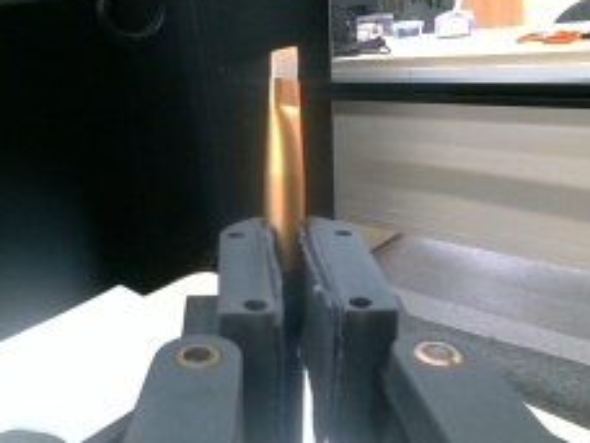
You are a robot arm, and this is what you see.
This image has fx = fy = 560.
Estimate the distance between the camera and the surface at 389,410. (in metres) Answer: About 0.08 metres from the camera.
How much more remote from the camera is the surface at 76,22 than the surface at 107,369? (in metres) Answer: 0.83 metres, approximately.
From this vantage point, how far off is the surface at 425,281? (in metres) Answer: The surface at 425,281 sits about 1.83 metres away.
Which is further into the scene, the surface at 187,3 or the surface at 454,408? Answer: I think the surface at 187,3.
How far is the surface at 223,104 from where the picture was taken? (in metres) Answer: Estimated at 1.37 metres.
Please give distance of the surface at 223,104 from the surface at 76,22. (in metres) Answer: Estimated: 0.39 metres.
